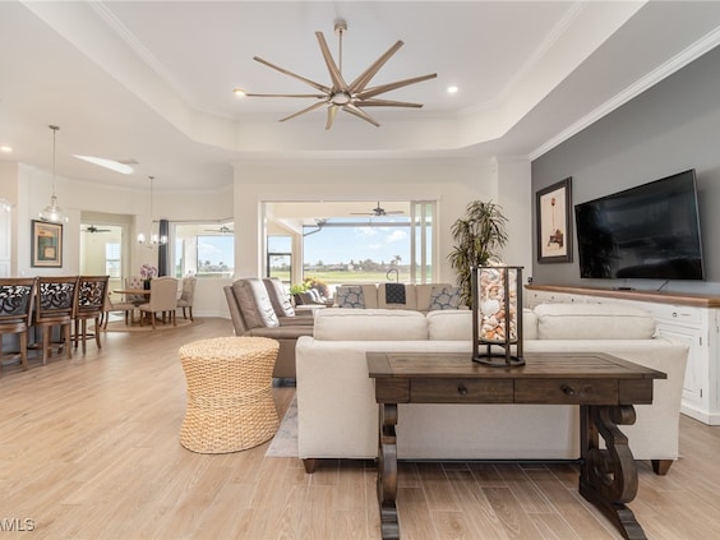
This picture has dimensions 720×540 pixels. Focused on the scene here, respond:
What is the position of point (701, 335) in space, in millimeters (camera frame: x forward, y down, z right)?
(2574, 453, 2374)

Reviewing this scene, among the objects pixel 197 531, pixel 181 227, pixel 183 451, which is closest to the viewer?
pixel 197 531

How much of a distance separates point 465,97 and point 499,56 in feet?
3.18

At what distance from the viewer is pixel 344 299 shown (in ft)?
17.0

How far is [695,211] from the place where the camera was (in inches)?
114

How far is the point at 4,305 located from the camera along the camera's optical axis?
371 cm

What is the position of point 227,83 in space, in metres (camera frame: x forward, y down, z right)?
(4.36, -2.24, -1.59)

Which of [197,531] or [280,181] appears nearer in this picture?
[197,531]

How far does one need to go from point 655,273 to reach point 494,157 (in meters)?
3.13

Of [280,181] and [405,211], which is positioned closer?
[280,181]

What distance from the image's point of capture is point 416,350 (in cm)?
188

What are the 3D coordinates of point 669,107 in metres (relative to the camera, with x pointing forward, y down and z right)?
(3.27, -1.44, 2.74)

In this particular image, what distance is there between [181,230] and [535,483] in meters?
9.05

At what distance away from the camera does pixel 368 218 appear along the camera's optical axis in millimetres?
11224

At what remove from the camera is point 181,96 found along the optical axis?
462cm

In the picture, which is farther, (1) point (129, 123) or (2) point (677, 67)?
(1) point (129, 123)

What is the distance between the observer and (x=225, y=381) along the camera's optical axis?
2197 mm

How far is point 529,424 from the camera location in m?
1.92

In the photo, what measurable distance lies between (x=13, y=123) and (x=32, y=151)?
1.29 meters

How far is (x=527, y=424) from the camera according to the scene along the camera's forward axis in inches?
75.6

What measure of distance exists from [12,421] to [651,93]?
5973mm

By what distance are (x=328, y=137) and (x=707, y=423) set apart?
505 centimetres

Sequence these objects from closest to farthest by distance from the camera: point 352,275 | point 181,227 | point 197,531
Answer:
point 197,531, point 181,227, point 352,275
